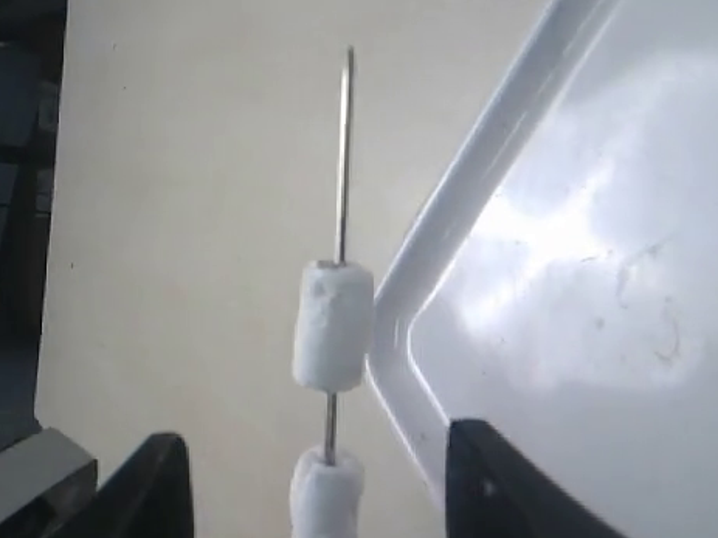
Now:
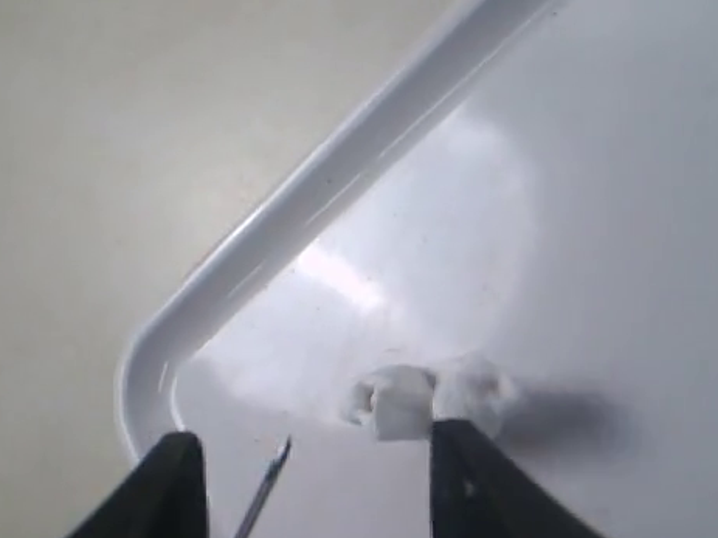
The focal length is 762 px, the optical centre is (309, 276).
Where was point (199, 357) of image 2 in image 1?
[425, 308]
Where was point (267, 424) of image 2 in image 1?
[488, 352]
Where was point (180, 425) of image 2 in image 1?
[419, 371]
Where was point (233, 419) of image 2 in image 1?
[460, 355]
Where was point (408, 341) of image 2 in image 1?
[595, 246]
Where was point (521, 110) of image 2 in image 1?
[659, 9]
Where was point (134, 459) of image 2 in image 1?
[386, 406]
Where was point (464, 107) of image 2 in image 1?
[608, 24]
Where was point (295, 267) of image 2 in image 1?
[488, 210]
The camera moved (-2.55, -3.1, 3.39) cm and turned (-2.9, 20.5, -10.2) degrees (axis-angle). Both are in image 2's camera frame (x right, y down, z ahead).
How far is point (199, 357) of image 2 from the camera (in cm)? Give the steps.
Same point in image 1: (425, 308)
Lens distortion: small
Without the rotation = (425, 308) rotated by (2.9, -20.5, 10.2) degrees = (146, 265)
Parallax in y = 265 - 357 = -92 px
Pixels from centre = 265 - 276 = -11 px
Depth = (focal length * move down - pixels from centre * move ahead) / parallax = (762 * (-3.1) - (-11) * 3.39) / (-92) = (-2362.2 - (-37.29)) / (-92) = -2324.91 / (-92) = 25.3 cm
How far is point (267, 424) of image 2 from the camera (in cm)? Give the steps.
Same point in image 1: (488, 352)
Lens distortion: small
Without the rotation = (488, 352) rotated by (2.9, -20.5, 10.2) degrees = (200, 318)
Parallax in y = 318 - 424 = -106 px
Pixels from centre = 318 - 276 = 42 px
Depth = (focal length * move down - pixels from centre * move ahead) / parallax = (762 * (-3.1) - 42 * 3.39) / (-106) = (-2362.2 - 142.38) / (-106) = -2504.58 / (-106) = 23.6 cm
